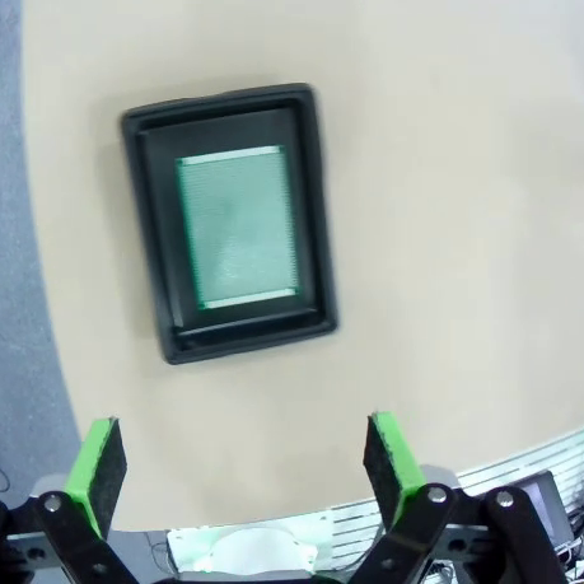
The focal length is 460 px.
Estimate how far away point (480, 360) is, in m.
0.411
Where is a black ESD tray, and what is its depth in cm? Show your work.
Position in the image: (163, 132)
Edges: (214, 95), (259, 347)
Span in pixels = √((259 - 214)² + (347 - 95)²) = 256 px
Actual span ≈ 18.8 cm
Depth = focal length · actual span / span in pixels = 460 · 18.8 / 256 = 33.8 cm
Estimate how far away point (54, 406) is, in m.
1.325
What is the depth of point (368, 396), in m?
0.405
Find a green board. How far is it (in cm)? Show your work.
Position in the image: (237, 205)
Edges: (229, 152), (250, 301)
Span in pixels = √((250 - 229)² + (301 - 152)²) = 150 px
Actual span ≈ 11.7 cm
Depth = focal length · actual span / span in pixels = 460 · 11.7 / 150 = 35.9 cm
